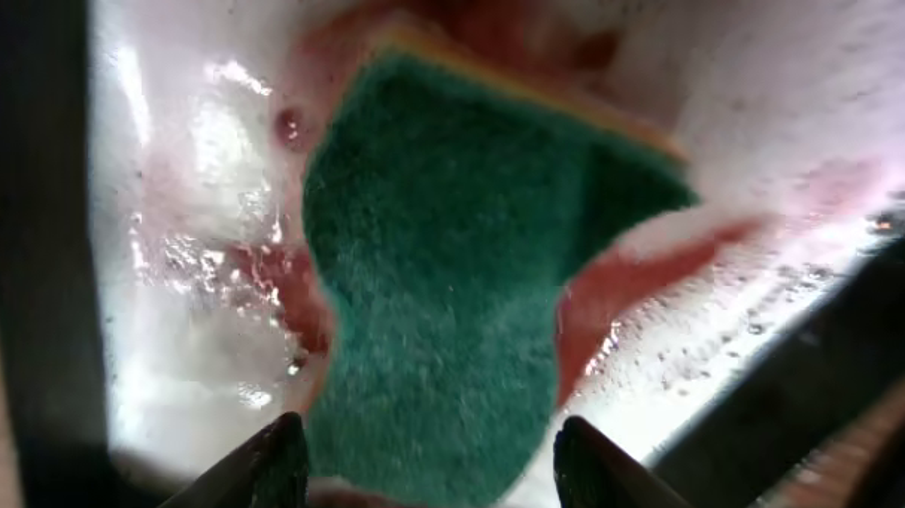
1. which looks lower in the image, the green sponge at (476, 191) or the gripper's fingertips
The gripper's fingertips.
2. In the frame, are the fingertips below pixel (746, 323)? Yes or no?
Yes.
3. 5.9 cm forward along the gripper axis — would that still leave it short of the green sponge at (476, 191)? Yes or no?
No.
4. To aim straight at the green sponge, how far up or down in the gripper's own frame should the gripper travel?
Up 4.1 cm.
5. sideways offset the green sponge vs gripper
Right 1.0 cm.
